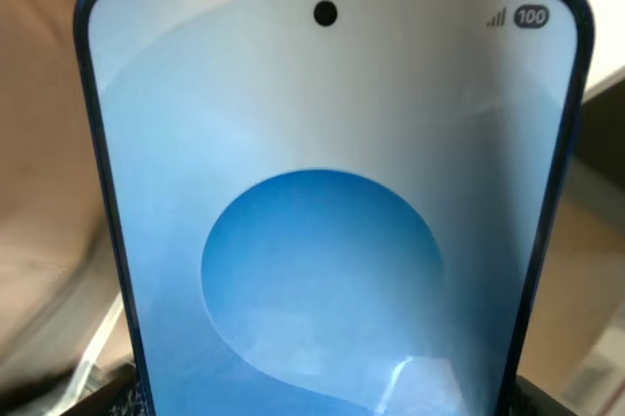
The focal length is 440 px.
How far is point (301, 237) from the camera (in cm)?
8.0
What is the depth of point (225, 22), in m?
0.07
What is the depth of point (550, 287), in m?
0.93
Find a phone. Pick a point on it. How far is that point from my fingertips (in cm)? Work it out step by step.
Where the fingertips would meet: pixel (323, 397), depth ≈ 9.5 cm
Phone: pixel (334, 135), depth ≈ 7.4 cm
Forward = object depth - fingertip depth = 7.4 - 9.5 = -2.1 cm
Right of the fingertips ≈ 0.2 cm
Down from the fingertips ≈ -5.2 cm
Straight-line distance = sqrt(forward^2 + right^2 + down^2) = sqrt((-2.1)^2 + 0.2^2 + (-5.2)^2) = 5.6 cm
